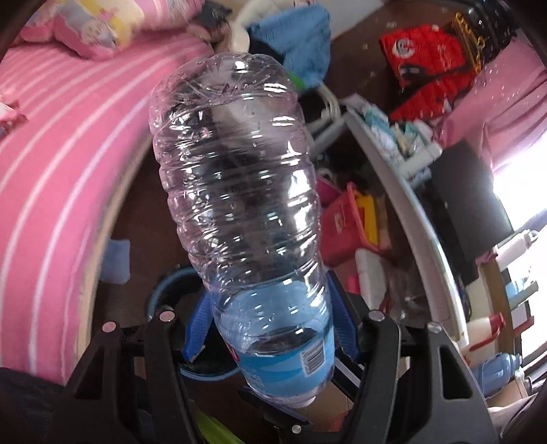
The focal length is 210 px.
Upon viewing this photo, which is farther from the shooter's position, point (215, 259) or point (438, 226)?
point (438, 226)

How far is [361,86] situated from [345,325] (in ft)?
3.594

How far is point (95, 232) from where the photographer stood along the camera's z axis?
12.01 inches

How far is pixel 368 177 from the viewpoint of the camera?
103.6 cm

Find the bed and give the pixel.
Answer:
(51, 164)

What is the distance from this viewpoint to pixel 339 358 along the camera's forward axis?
152 mm

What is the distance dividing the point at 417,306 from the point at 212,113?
63.2cm

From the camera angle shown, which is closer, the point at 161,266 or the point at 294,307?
the point at 294,307

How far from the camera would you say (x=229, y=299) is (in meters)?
0.082

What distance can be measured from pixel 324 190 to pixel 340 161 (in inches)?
9.15

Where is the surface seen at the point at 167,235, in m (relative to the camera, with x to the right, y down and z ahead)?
(-0.416, 0.053, 0.766)

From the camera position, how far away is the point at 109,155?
1.004ft

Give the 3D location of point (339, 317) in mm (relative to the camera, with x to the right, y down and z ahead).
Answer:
(32, 45, 88)

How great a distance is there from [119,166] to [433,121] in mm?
1404

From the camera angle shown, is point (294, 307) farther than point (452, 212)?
No

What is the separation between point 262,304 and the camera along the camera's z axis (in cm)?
7.9

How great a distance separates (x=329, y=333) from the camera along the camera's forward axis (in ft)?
0.290

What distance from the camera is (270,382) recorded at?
0.087 meters
